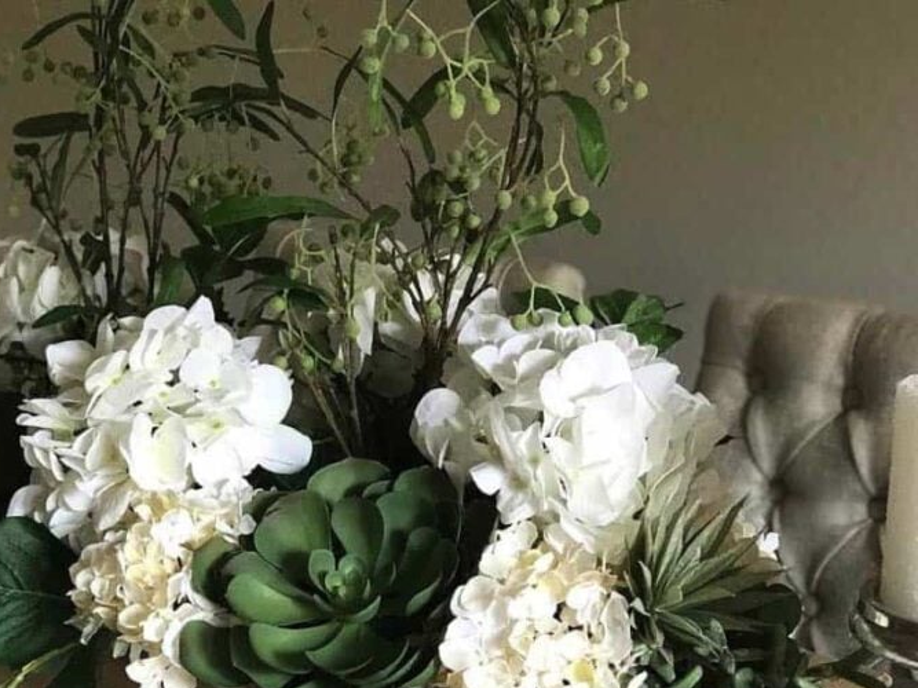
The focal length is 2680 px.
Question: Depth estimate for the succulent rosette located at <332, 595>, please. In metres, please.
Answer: That's 1.4 m.

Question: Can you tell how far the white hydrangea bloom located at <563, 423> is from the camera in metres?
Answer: It's roughly 1.4 m from the lens.

